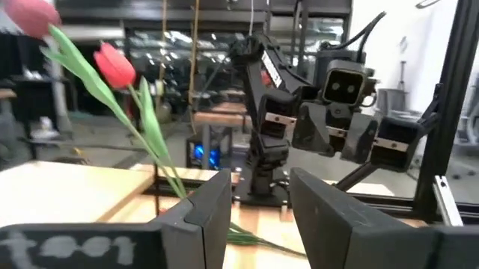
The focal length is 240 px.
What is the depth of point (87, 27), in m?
4.273
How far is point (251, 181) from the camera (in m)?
0.589
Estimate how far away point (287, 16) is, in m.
4.202
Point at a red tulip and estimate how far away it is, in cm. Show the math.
Position in the image: (117, 69)
Edges: (100, 47), (128, 85)
Size in pixels = √((128 - 100)² + (85 - 47)²) = 47 px
True size ≈ 5.0 cm
Depth = focal length · true size / size in pixels = 240 · 5.0 / 47 = 25.5 cm
